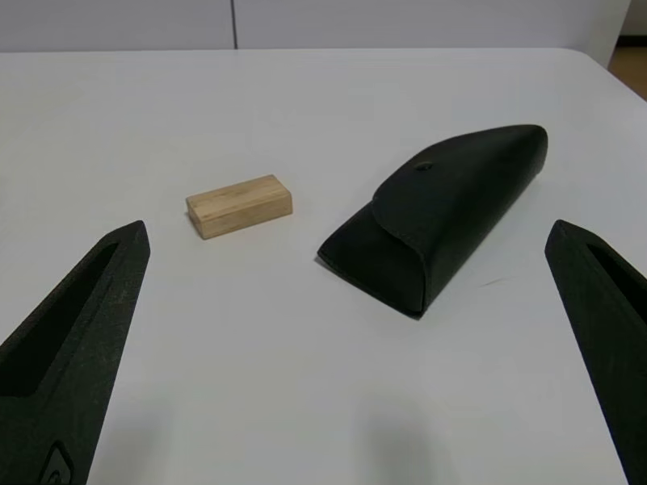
- How far does the spot at pixel 287,126 sit from the spot at pixel 642,28? I need it in mm.
- Around 2857 mm
- How far does the spot at pixel 29,356 sit from the spot at pixel 317,411? I need it in mm.
- Around 171 mm
- How far does the spot at pixel 359,248 sit from the spot at pixel 338,402? I need it in mm.
- Around 96 mm
